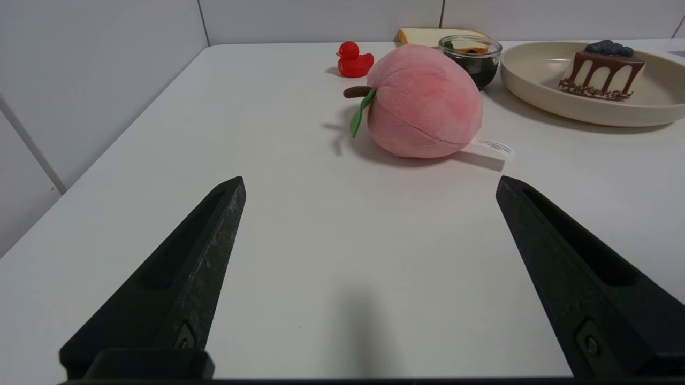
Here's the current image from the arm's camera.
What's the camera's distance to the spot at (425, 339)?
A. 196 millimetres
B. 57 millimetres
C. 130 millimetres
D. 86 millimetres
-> A.
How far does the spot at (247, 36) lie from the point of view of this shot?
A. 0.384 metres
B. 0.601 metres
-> B.
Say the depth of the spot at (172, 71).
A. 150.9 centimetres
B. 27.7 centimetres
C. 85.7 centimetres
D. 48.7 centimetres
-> D.
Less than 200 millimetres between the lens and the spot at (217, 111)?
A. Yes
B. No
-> B.
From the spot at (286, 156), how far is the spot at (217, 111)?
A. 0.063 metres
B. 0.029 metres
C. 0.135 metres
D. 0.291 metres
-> C.
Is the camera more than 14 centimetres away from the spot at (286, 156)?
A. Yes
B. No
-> A.
